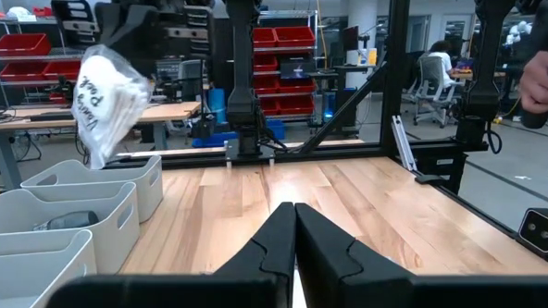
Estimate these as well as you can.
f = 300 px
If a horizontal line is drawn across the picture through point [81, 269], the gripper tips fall above it.
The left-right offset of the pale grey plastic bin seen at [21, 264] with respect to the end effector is 28.6 cm to the left.
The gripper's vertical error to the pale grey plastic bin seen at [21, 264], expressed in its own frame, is 16.0 cm down.
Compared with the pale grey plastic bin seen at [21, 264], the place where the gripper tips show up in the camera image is higher.
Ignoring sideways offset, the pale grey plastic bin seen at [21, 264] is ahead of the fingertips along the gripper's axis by 17.6 cm.
